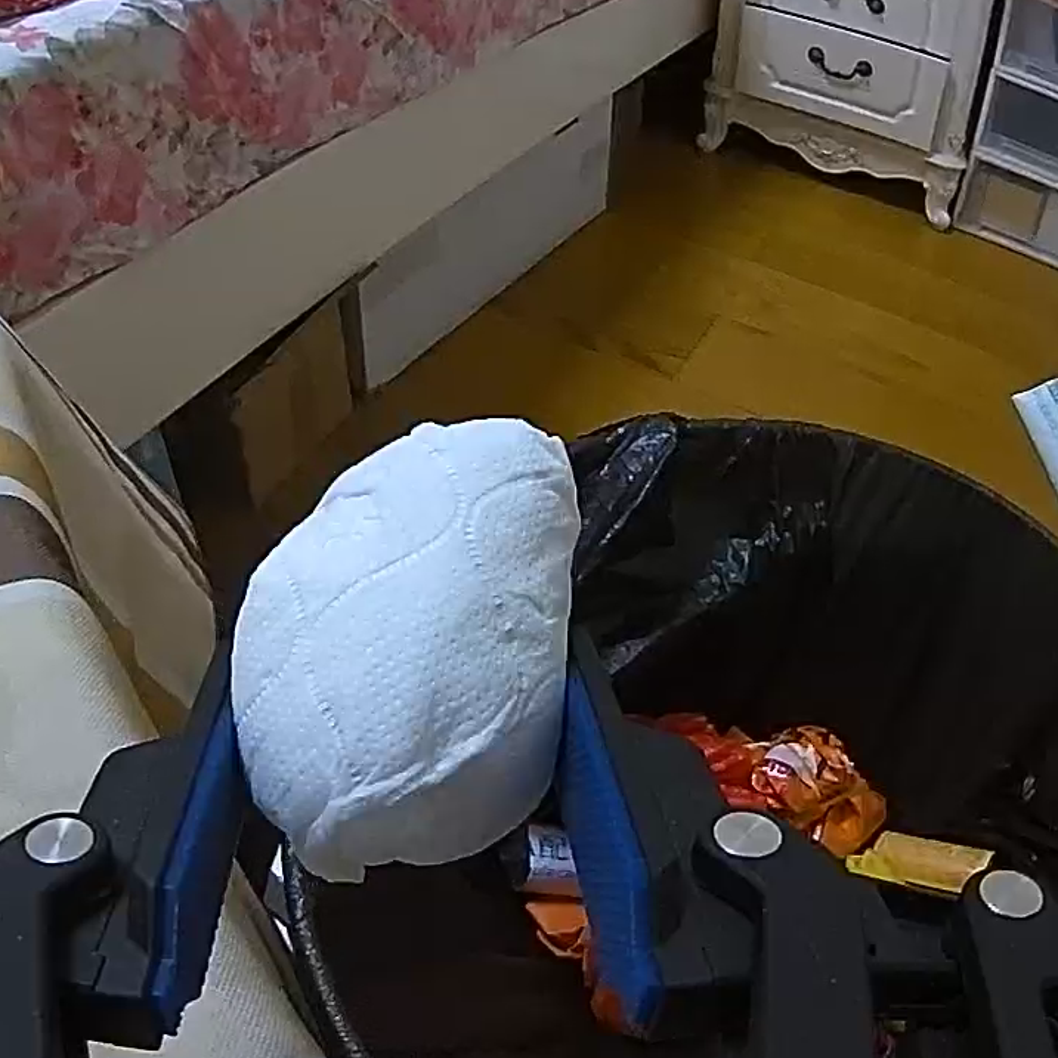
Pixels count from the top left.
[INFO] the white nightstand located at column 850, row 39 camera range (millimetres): 1389
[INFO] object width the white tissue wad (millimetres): 40
